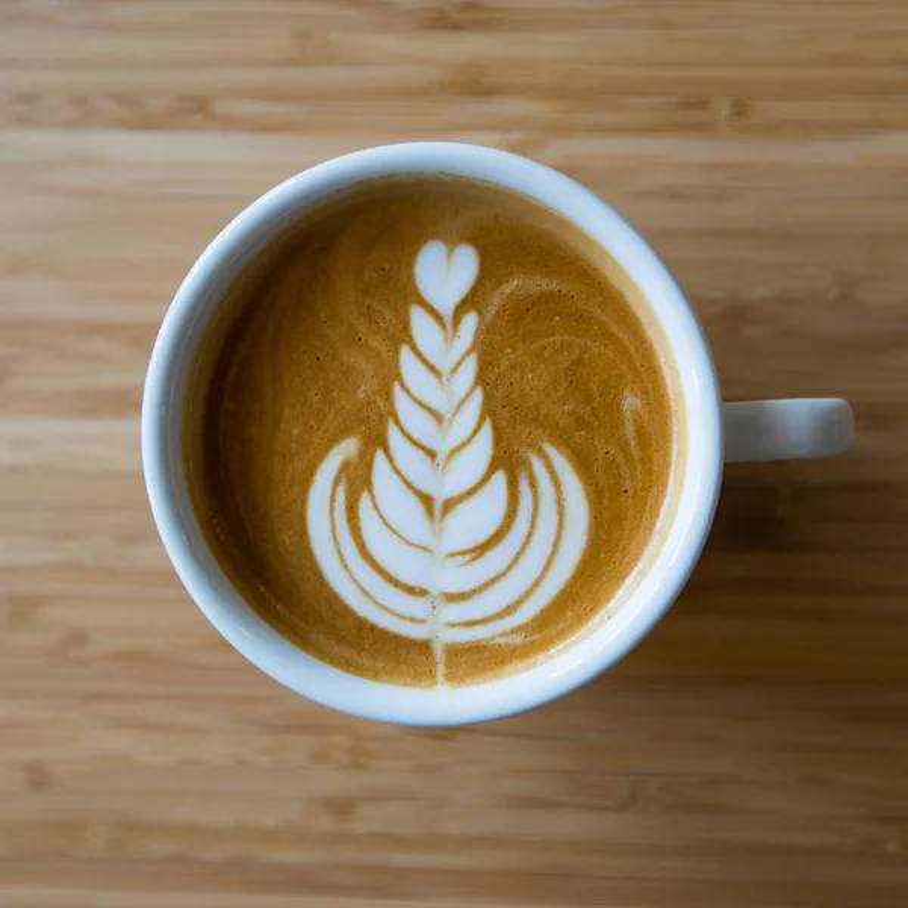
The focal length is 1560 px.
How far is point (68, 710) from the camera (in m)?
0.32
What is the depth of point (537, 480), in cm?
28.4
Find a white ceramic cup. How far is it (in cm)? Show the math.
Pixel: (687, 488)
Opposite edges: (143, 433), (845, 451)
Apparent size = √((845 - 143)² + (451 - 433)²) = 702 px
Real size ≈ 12.1 cm
Distance = focal length · real size / apparent size = 1560 · 12.1 / 702 = 26.9 cm
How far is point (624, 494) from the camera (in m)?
0.29
